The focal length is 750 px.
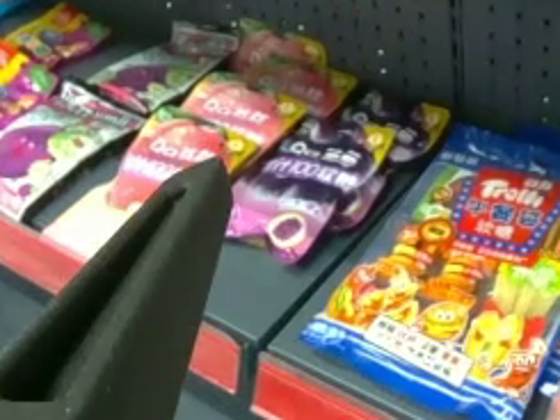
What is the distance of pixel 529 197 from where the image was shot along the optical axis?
1.814 ft

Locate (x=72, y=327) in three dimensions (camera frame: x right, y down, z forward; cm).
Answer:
(-2.4, 1.4, 9.6)

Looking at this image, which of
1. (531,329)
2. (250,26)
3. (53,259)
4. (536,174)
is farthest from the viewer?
(250,26)

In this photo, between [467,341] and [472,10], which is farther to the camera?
[472,10]

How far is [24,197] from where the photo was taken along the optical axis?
0.715 metres

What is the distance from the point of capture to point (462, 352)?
1.537ft

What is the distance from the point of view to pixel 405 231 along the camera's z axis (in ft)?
1.838

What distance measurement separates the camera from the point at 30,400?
0.089 meters

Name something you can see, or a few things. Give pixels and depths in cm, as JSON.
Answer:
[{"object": "gummy bags", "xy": [481, 288], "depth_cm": 50.5}]

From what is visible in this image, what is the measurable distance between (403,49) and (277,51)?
6.30 inches

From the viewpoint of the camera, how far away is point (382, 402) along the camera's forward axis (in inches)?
19.23

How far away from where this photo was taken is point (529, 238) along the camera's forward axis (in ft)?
1.723

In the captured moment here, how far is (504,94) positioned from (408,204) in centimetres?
15.8

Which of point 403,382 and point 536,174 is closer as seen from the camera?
point 403,382

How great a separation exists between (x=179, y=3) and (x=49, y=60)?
157 mm

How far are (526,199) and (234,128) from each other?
289 millimetres

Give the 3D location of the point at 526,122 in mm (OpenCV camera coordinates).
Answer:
(226, -81, 658)

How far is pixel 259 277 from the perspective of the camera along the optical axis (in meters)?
0.604
